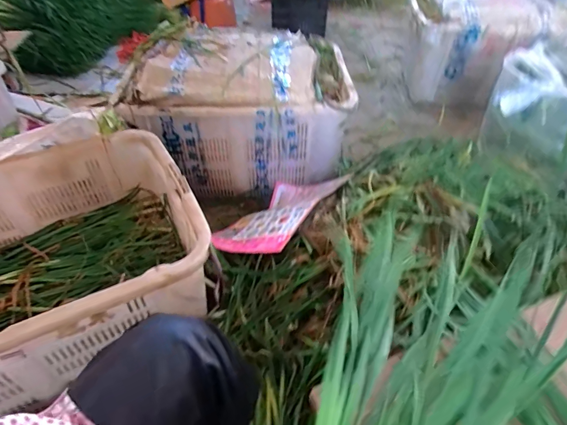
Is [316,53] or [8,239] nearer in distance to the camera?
[8,239]

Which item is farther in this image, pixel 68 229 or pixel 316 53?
pixel 316 53

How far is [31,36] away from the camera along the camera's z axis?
1632 millimetres

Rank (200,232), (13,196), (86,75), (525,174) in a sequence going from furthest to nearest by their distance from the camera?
(86,75)
(525,174)
(13,196)
(200,232)

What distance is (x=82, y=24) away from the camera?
1735 millimetres

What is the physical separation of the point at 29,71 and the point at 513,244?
1940mm

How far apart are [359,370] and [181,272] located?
336mm

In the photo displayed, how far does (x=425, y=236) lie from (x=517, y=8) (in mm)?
1197

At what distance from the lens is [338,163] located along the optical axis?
55.98 inches

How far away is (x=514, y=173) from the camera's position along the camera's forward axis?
3.131 feet

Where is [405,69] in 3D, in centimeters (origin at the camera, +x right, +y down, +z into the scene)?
(61.7, -72.0, 188.0)

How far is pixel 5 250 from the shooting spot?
88.2 centimetres

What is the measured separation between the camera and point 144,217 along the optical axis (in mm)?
926

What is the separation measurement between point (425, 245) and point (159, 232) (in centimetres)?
62.0

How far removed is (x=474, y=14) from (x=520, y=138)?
28.66 inches

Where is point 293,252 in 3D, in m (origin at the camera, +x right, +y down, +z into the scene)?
(0.022, 0.088, 0.831)

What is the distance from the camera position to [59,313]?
542 mm

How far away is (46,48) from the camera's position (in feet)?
5.616

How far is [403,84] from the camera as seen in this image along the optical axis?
1810 mm

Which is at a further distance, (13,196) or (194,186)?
(194,186)

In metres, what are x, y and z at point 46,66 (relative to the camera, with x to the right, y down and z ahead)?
(-1.060, -0.655, 1.672)

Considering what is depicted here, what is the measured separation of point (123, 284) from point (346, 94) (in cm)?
74.6

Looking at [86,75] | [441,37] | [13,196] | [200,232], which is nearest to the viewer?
[200,232]
